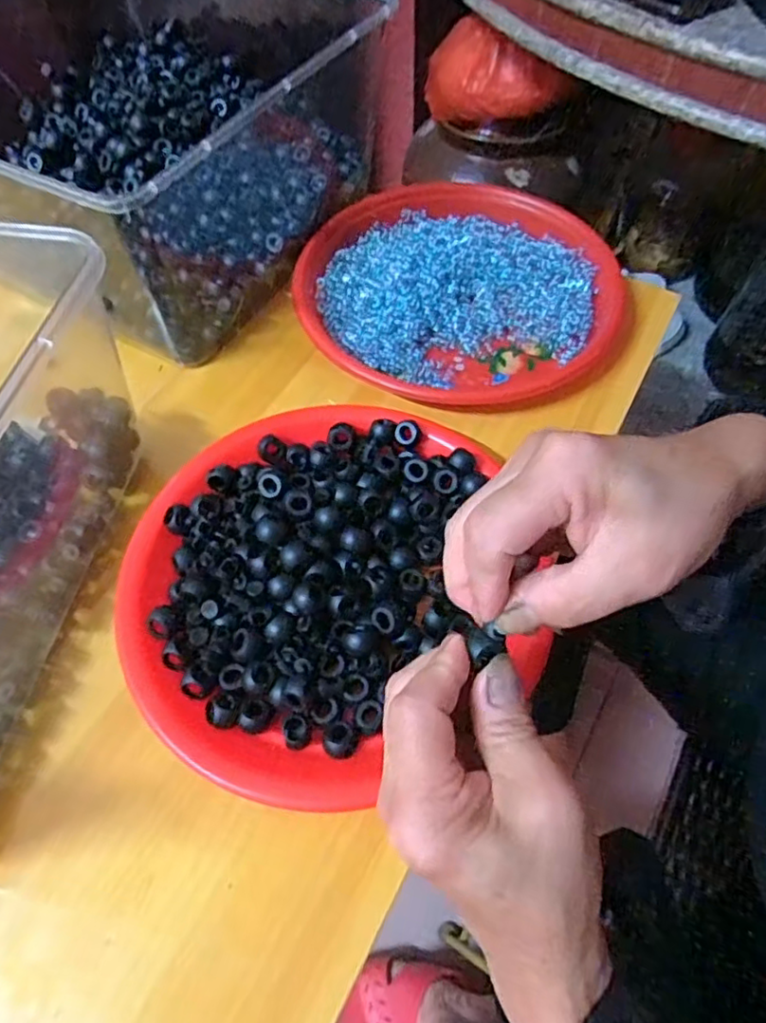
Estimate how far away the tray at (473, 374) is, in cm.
46.9
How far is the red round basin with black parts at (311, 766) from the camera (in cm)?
34.1
